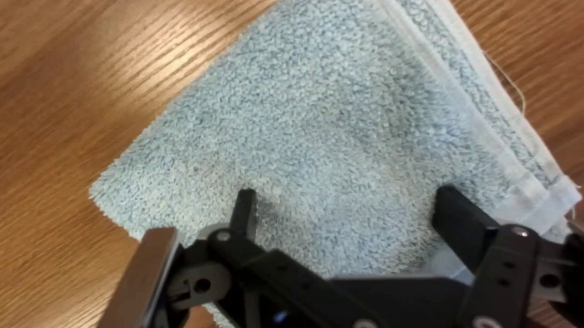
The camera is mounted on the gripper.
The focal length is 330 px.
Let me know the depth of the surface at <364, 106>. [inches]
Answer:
6.4 in
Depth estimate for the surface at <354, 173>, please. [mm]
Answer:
170 mm
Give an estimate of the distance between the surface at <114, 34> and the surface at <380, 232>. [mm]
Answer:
169 mm
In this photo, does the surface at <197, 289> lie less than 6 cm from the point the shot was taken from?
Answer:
no
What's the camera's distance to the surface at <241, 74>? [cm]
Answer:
16.2 cm
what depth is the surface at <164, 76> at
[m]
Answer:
0.169 m
